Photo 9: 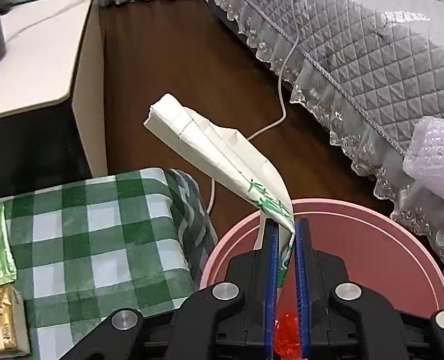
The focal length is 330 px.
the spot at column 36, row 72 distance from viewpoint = 29.3 cm.
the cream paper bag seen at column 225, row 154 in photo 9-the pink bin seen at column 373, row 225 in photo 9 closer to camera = The cream paper bag.
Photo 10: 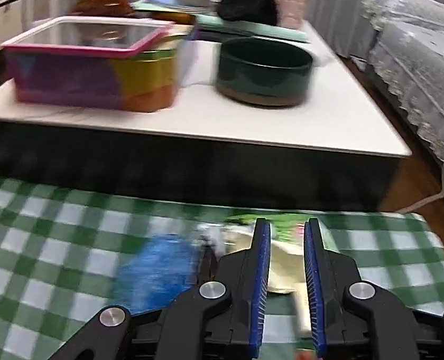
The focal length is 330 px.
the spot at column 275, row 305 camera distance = 30.2 cm.
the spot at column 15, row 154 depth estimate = 37.9 cm.
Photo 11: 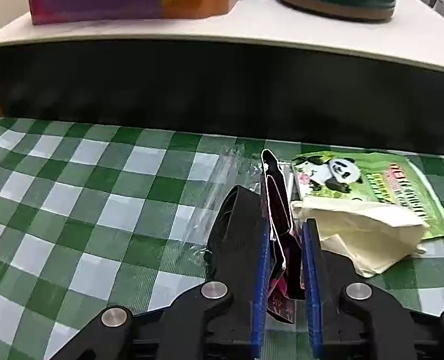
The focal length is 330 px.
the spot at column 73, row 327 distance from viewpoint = 18.0 cm.
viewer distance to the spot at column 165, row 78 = 27.6 cm.
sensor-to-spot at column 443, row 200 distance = 23.6 cm.
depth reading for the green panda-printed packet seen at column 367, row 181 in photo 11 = 24.6 cm.
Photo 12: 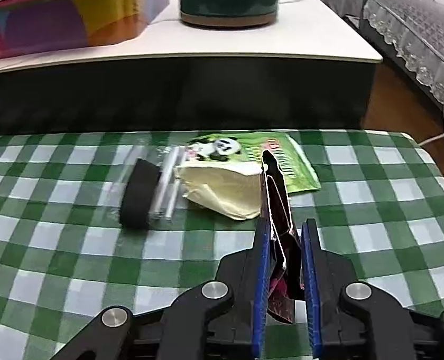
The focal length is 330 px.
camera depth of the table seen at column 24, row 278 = 24.0 cm.
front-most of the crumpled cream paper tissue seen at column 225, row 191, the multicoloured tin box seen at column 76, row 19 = The crumpled cream paper tissue.
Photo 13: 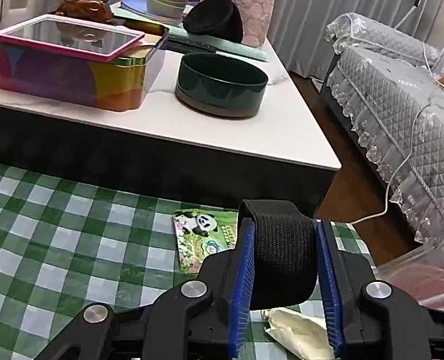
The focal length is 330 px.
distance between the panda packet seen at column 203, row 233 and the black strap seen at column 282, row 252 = 29.3 cm.
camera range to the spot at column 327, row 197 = 111.6 cm.
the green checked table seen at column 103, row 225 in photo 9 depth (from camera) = 28.7 cm.
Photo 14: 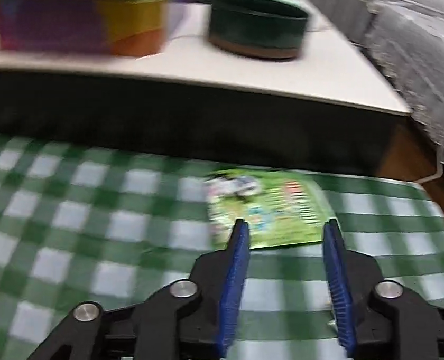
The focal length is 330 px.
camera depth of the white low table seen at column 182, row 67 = 32.8 cm.
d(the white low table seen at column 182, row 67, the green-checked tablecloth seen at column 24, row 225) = 23.0 cm.
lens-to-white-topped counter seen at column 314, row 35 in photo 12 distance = 36.8 cm.
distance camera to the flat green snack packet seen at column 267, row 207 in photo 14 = 31.3 cm.
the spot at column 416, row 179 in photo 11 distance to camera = 24.6 cm.
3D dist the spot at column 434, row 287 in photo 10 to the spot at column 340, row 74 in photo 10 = 41.6 cm.
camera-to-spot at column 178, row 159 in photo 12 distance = 33.8 cm.
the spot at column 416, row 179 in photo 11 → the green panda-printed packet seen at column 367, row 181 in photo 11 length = 5.1 cm.
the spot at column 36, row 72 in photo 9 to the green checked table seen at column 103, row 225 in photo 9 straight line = 17.5 cm.
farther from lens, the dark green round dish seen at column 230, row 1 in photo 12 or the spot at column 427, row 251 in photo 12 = The dark green round dish seen at column 230, row 1 in photo 12.
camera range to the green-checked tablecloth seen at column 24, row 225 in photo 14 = 27.2 cm.
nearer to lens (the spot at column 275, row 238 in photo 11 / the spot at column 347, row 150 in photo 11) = The spot at column 275, row 238 in photo 11.
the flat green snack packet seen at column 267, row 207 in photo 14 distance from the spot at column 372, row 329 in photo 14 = 24.8 cm.
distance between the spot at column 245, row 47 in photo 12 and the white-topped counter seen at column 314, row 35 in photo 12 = 10.4 cm.
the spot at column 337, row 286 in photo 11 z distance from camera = 8.3 cm.
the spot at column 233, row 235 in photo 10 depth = 33.7 cm.
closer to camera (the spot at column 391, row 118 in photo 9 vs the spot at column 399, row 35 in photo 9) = The spot at column 399, row 35 in photo 9.
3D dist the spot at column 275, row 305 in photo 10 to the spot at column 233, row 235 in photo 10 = 8.5 cm.
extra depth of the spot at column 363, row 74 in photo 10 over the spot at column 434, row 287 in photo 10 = 151.7 cm.
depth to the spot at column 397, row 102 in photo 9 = 52.2 cm.
